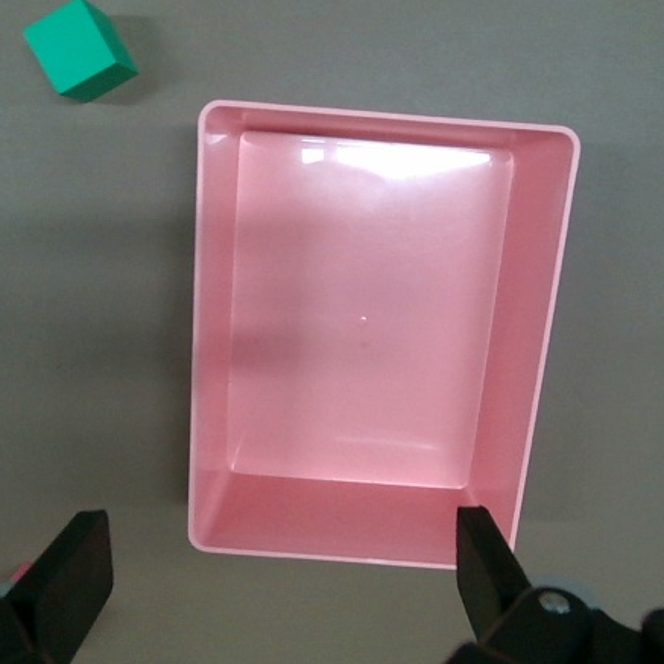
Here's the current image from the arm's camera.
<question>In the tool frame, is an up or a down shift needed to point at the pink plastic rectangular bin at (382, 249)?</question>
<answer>It's up in the gripper's frame.</answer>
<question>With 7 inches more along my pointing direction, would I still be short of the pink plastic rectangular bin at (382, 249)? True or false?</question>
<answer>True.</answer>
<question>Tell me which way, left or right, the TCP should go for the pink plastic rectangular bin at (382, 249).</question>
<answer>Right, as far as I can tell.</answer>
